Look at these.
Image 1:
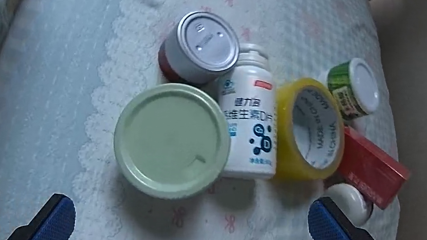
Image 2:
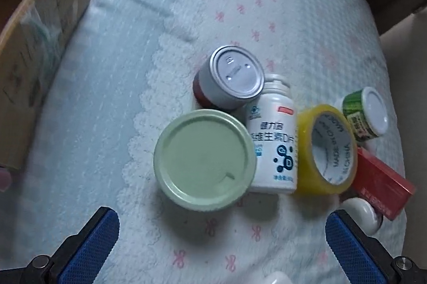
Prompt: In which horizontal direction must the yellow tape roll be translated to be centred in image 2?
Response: Left

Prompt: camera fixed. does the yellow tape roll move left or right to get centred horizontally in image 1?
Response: Left

